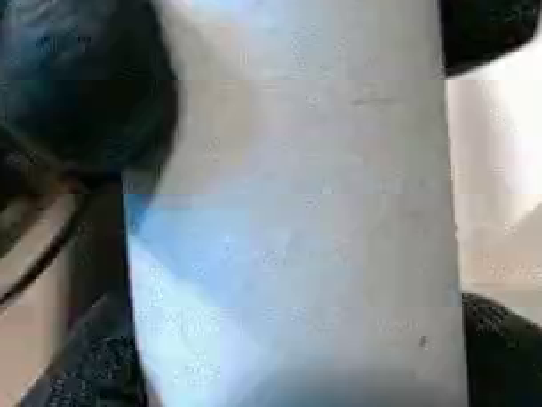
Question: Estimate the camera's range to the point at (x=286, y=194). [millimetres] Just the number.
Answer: 73

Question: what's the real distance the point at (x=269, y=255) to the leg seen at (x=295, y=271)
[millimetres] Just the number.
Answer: 3

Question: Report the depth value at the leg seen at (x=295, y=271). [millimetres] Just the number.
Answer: 72

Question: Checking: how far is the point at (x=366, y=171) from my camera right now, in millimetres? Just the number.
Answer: 74

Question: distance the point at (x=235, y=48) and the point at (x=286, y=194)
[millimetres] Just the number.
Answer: 16

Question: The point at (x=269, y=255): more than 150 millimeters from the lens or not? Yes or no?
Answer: No.

